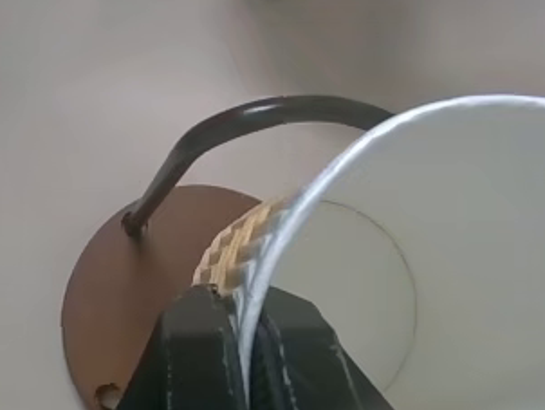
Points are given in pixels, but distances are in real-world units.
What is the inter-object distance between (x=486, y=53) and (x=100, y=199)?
0.611 feet

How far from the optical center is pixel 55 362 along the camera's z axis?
24.6cm

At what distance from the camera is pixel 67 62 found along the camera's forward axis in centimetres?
27.2

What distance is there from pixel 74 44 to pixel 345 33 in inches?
4.55

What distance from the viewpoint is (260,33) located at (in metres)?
0.303

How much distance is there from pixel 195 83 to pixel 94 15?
48 millimetres

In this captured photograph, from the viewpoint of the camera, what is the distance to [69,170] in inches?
10.34

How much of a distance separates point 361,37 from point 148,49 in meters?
0.094

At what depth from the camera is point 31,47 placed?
10.54 inches

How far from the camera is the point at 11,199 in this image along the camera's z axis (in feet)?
0.829

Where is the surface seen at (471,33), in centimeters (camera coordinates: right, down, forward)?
(8.7, -7.6, 33.8)

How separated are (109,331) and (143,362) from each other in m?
0.185

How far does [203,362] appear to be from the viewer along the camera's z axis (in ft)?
0.229

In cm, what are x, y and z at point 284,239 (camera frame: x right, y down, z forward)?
(0.1, 0.4, 8.0)

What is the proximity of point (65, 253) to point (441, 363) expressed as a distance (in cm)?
14.9

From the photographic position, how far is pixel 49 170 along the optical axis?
10.24 inches

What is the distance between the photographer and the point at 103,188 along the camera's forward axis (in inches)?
10.46

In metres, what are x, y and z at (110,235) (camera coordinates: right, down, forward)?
(-0.059, 0.011, 0.257)
